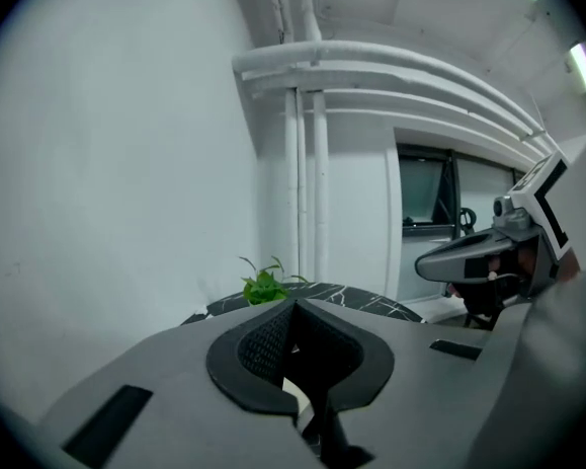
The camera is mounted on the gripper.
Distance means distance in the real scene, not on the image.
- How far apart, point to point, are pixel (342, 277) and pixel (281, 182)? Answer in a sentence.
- I get 862 mm.
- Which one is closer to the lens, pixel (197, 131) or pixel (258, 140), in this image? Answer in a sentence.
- Pixel (197, 131) sits closer.
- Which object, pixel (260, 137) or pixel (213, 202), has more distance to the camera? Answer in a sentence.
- That's pixel (260, 137).
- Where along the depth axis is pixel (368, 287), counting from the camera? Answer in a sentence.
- It's about 1151 mm away.
